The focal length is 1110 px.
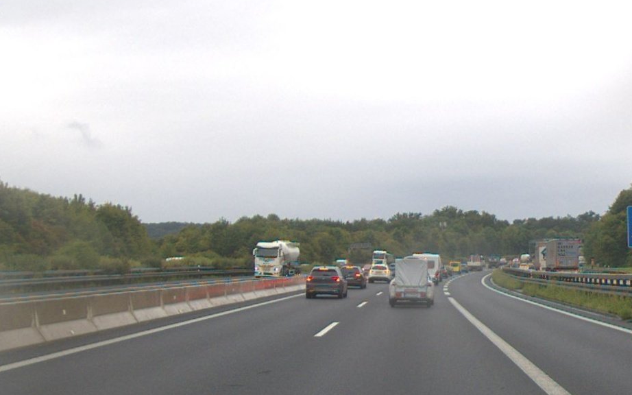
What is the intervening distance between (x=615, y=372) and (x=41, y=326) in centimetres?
1118

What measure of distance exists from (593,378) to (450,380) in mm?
2058

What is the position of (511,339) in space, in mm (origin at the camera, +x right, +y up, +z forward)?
(4243, -2931, 23709)

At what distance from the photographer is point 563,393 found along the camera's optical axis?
13.3 m

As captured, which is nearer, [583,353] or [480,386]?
[480,386]

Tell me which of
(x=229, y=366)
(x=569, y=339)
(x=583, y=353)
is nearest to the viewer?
(x=229, y=366)

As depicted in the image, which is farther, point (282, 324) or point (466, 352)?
point (282, 324)

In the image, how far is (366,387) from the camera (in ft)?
46.3

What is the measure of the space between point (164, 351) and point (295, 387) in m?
6.41

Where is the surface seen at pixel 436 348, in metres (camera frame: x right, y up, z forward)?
(2.23, -2.69, 20.49)

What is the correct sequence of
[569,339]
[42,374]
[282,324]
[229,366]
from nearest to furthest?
[42,374] < [229,366] < [569,339] < [282,324]

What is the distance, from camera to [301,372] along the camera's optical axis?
15973 millimetres

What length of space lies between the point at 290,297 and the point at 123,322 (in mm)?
26022

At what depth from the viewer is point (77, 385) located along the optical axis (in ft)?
48.6

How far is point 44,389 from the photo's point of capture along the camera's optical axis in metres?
13.9

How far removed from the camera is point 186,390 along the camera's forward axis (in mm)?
13838

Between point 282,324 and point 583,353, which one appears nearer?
point 583,353

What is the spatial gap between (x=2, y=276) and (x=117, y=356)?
46607mm

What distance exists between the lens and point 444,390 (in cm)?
1359

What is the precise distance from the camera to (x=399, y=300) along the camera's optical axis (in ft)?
139

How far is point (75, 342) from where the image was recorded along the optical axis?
893 inches

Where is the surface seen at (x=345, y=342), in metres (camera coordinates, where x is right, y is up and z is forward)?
(0.60, -2.81, 22.50)

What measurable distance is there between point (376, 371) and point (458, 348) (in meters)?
4.37
